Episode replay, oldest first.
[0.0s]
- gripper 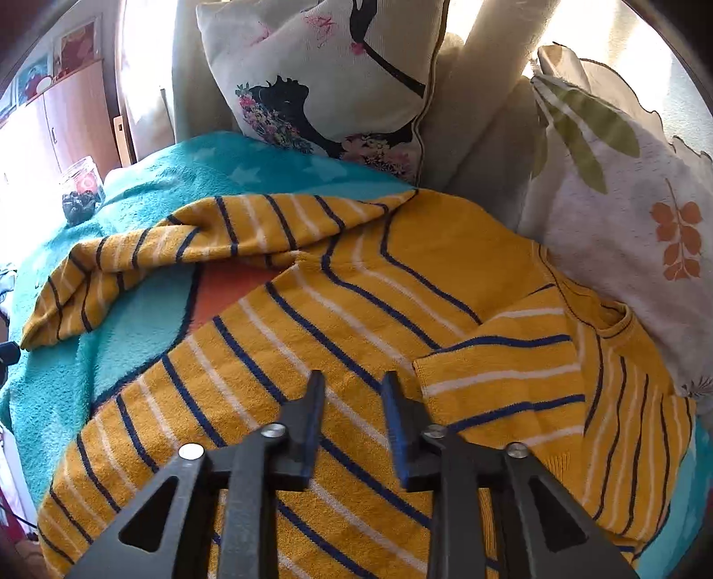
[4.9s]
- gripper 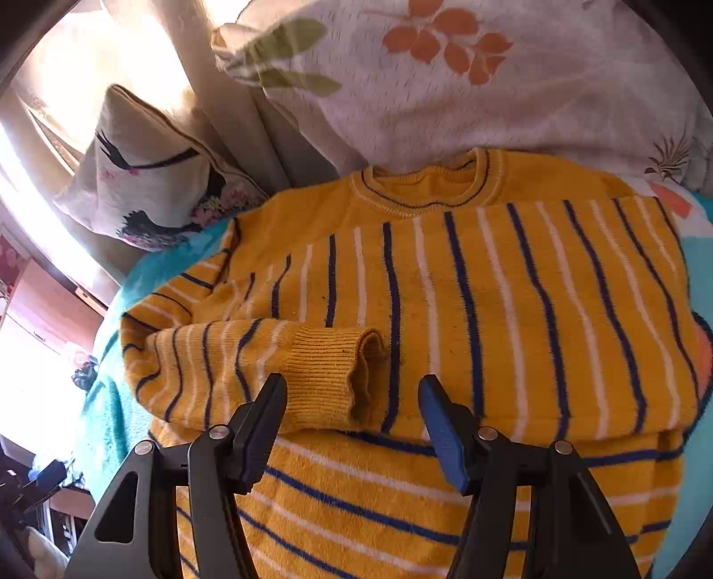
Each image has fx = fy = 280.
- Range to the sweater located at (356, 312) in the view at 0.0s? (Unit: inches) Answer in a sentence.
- That's 6.6 in.
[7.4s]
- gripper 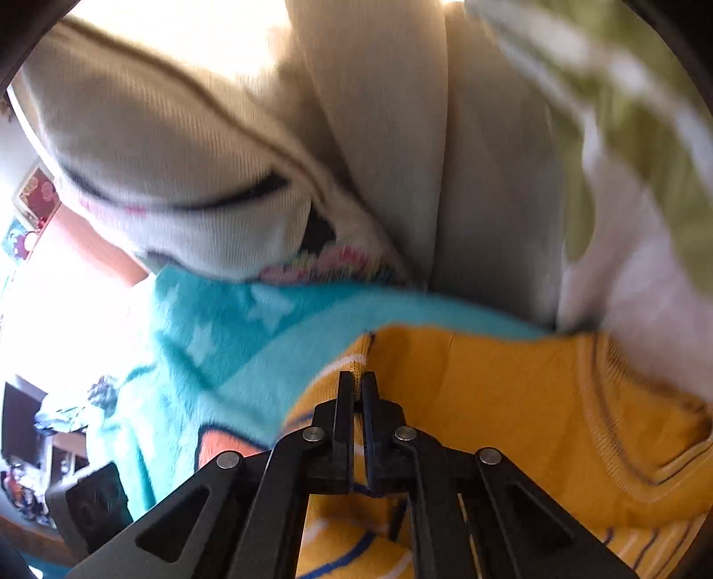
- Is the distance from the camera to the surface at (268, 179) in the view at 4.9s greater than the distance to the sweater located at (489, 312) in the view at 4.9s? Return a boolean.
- True
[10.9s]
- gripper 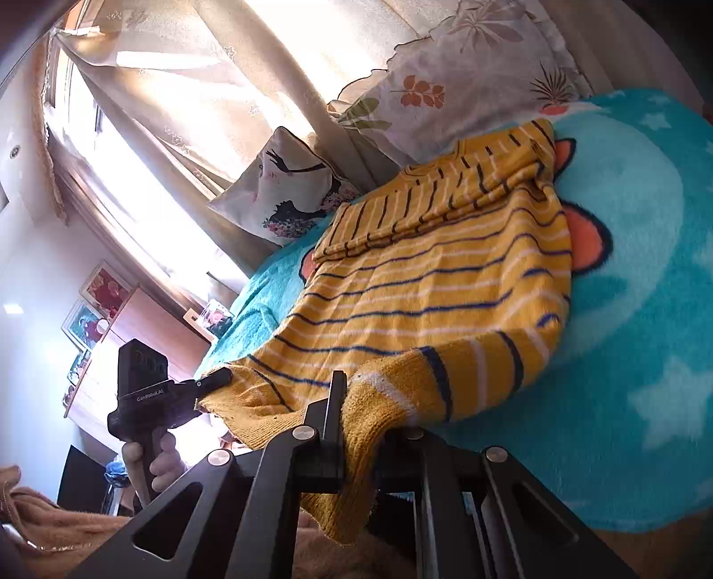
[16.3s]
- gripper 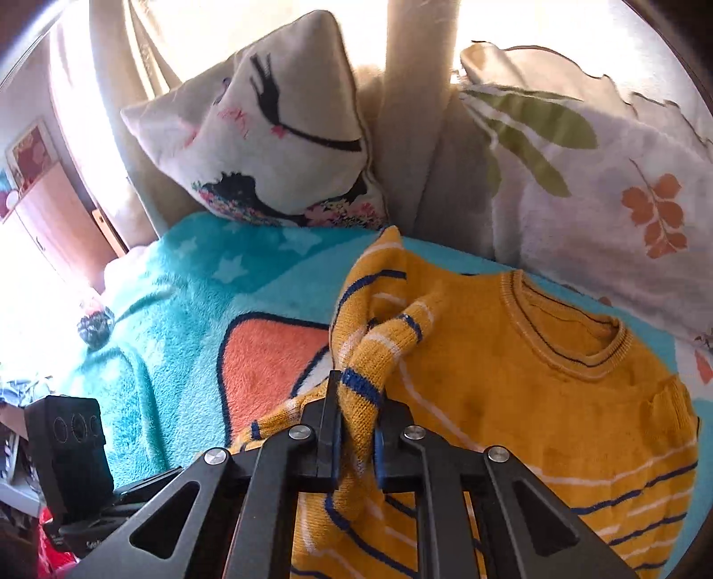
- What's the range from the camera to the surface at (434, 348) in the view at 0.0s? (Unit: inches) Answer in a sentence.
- I'd say 6.2 in.
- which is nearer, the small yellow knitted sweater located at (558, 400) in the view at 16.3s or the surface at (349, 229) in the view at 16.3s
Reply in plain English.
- The small yellow knitted sweater located at (558, 400) in the view at 16.3s.
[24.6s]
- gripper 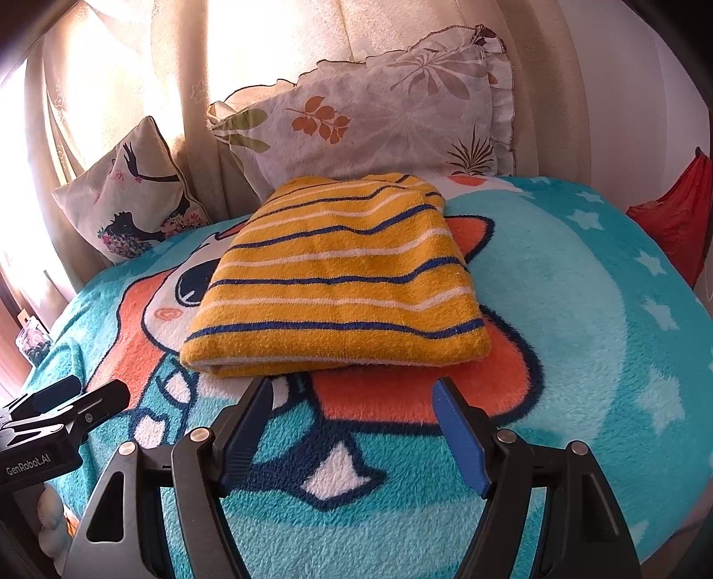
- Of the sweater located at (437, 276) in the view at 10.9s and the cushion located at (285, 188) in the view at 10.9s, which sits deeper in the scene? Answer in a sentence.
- The farther one is the cushion.
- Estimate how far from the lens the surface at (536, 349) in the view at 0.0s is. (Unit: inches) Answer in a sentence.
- It's 5.9 in away.
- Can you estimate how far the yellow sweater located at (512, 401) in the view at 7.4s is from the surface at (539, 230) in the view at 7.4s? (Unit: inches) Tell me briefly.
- Close to 3.9 in.
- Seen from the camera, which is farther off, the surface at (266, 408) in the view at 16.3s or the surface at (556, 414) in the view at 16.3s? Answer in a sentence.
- The more distant is the surface at (266, 408) in the view at 16.3s.
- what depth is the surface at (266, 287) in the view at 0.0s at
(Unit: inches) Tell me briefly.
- 7.0 in from the camera.
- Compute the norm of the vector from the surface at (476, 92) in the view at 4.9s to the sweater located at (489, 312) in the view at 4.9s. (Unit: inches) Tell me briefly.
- Straight line: 6.1 in.
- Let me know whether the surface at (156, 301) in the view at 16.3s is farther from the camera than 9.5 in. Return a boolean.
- True
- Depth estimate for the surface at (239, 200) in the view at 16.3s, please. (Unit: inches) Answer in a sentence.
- Its depth is about 11.9 in.
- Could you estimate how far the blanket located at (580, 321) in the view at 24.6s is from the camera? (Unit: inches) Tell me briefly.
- Maybe 5.9 in.
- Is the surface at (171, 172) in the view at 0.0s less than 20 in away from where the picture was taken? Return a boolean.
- True
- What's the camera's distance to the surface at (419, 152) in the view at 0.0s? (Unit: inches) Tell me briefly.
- Approximately 11.3 in.
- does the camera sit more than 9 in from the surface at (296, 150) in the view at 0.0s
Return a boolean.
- True
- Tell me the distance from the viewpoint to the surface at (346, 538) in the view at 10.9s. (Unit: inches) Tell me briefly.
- 2.9 in from the camera.
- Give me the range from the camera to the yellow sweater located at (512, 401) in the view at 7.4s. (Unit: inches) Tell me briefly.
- Maybe 4.8 in.
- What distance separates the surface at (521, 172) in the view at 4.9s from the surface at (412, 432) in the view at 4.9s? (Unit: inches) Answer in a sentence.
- My estimate is 7.6 in.
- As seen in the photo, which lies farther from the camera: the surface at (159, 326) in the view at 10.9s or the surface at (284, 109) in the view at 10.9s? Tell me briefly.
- Looks like the surface at (159, 326) in the view at 10.9s.
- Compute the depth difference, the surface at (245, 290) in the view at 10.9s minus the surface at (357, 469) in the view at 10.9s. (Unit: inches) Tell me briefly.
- by 28.9 in
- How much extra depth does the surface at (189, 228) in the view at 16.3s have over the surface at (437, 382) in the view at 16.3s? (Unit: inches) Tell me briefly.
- 11.6 in.
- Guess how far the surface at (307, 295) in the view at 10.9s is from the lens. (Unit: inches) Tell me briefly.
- Roughly 14.9 in.
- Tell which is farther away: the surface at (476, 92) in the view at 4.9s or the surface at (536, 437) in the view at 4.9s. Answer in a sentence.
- The surface at (476, 92) in the view at 4.9s sits farther back.
